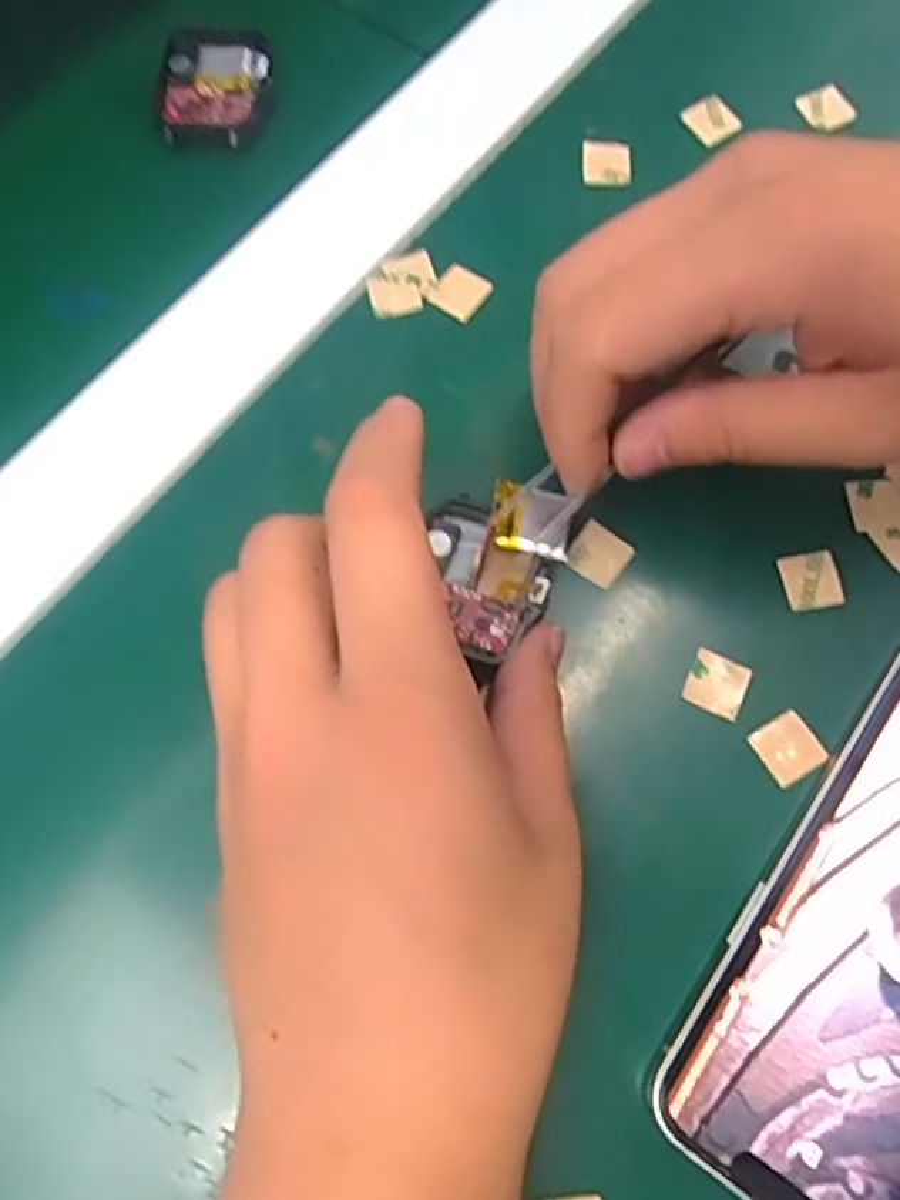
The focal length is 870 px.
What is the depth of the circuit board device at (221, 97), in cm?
29.3
